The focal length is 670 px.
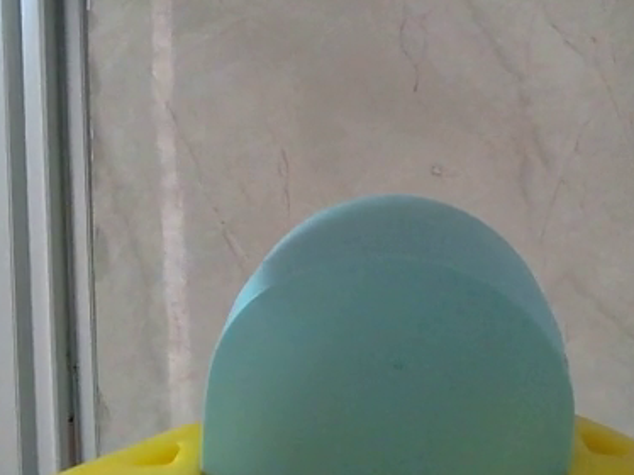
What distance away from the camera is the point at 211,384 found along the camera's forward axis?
7.1cm

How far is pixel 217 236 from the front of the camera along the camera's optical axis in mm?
311

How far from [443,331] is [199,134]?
26.2cm

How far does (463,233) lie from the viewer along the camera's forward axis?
0.238 ft

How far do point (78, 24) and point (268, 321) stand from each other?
0.296 metres

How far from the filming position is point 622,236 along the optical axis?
11.15 inches

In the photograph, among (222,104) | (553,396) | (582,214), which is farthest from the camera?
(222,104)

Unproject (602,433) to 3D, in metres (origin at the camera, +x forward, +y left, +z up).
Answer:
(0.079, -0.035, -0.024)

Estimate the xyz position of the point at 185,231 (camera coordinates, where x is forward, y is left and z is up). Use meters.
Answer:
(0.313, 0.060, 0.003)

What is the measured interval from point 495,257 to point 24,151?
0.300 meters

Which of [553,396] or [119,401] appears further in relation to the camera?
[119,401]

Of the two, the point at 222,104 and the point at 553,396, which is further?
the point at 222,104

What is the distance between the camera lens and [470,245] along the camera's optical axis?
0.070 m

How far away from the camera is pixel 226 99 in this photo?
30.9 centimetres

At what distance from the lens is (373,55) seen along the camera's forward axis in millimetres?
298

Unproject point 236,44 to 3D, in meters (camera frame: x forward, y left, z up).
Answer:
(0.308, 0.037, 0.089)

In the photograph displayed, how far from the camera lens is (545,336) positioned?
0.064m

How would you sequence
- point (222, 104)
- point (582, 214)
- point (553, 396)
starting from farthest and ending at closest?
point (222, 104) > point (582, 214) > point (553, 396)

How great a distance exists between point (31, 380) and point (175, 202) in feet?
0.360

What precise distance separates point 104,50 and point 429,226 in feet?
0.932

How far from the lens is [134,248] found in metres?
0.317
